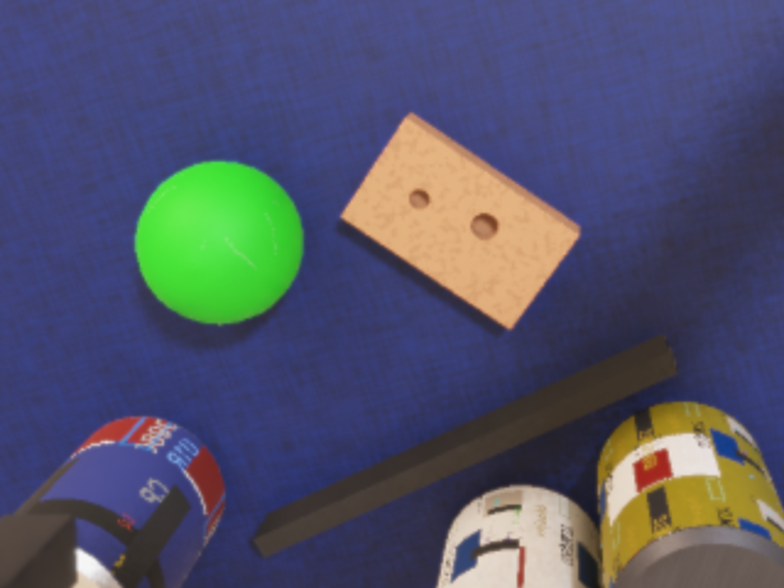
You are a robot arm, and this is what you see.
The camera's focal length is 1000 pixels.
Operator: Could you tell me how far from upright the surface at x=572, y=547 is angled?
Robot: about 0 deg
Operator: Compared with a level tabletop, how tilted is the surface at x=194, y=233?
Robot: about 21 deg
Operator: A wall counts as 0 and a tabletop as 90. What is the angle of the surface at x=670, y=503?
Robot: about 0 deg
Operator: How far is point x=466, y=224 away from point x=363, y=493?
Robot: about 13 centimetres
